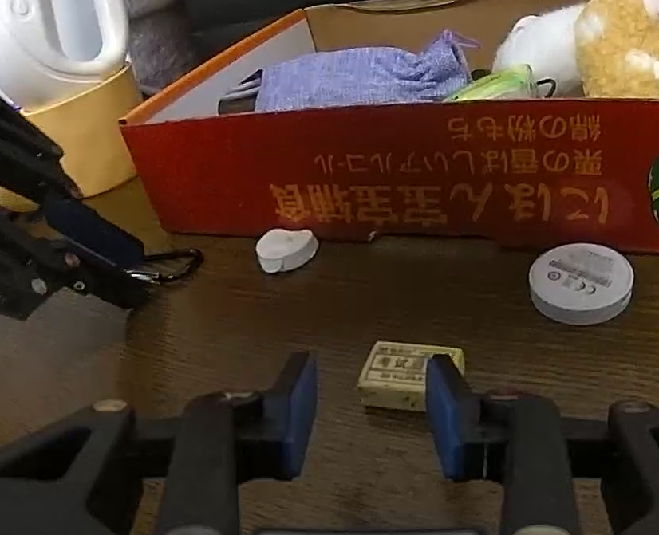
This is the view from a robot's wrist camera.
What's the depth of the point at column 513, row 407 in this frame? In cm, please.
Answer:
9.3
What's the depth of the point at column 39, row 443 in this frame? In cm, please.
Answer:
7.8
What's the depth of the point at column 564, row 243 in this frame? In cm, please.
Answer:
23.2
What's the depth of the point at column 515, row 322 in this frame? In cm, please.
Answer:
21.2
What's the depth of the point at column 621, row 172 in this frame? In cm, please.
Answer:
20.1
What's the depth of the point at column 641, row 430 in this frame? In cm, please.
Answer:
7.8
